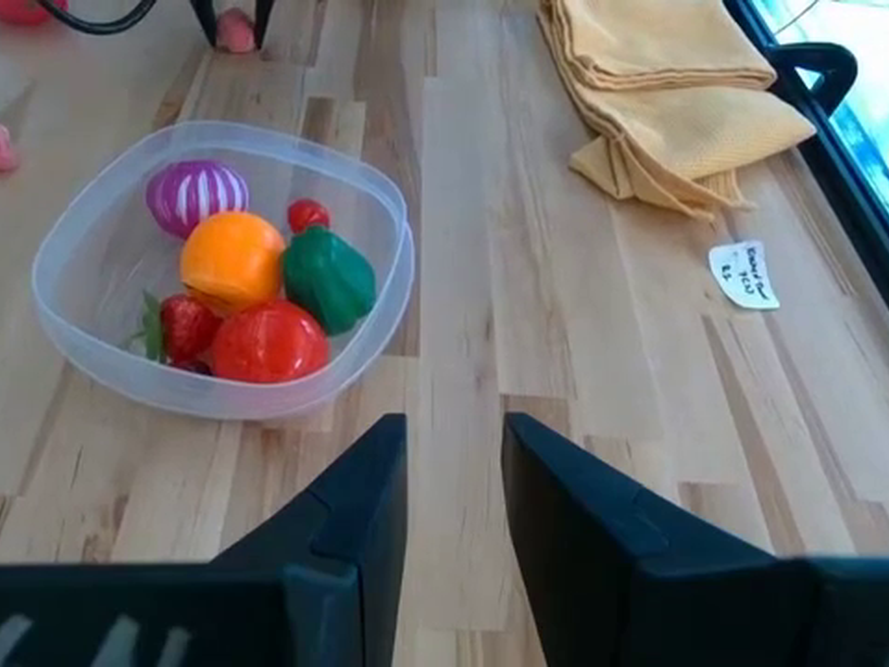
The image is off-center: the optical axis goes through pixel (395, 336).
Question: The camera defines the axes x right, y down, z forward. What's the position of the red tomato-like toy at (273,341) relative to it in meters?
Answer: (-0.060, 0.001, 0.277)

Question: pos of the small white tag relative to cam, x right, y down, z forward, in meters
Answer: (0.229, -0.055, 0.409)

